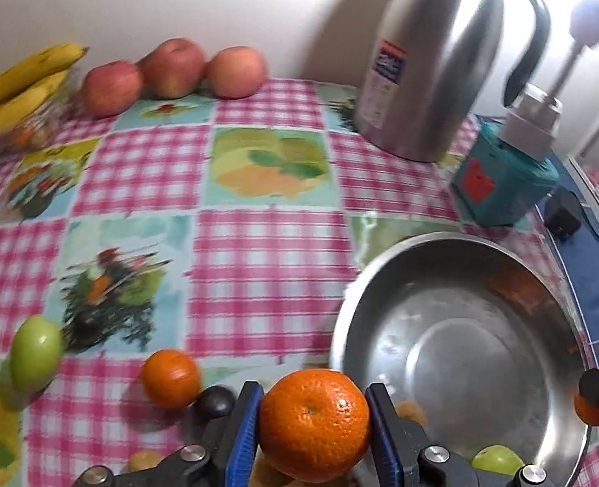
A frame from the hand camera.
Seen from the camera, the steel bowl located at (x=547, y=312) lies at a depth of 9 inches.
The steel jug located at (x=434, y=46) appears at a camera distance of 10 inches.
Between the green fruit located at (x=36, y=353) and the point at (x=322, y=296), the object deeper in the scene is the point at (x=322, y=296).
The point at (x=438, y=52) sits 10 inches from the camera.
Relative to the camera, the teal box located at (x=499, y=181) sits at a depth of 11 inches.
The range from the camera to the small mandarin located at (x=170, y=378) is 6 inches.
